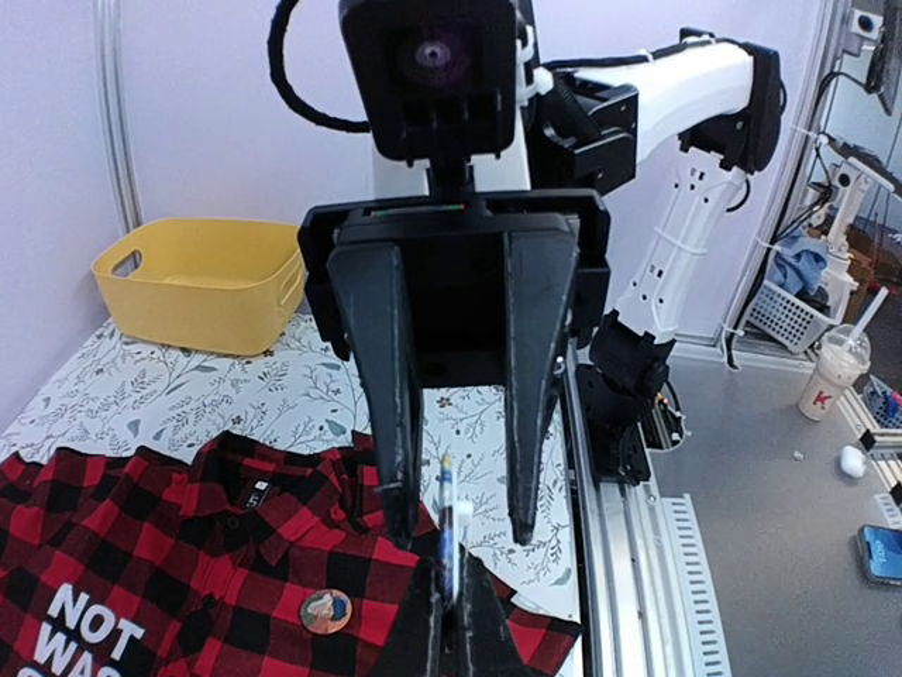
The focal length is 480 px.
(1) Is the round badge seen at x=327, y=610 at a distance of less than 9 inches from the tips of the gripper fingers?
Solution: no
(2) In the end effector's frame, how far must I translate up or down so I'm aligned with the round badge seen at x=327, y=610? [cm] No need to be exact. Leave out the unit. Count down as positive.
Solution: 26
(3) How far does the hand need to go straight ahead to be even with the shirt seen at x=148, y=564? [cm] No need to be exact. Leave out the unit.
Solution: 16
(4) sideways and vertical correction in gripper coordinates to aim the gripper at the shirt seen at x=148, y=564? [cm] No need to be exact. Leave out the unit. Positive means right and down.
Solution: (-27, 25)
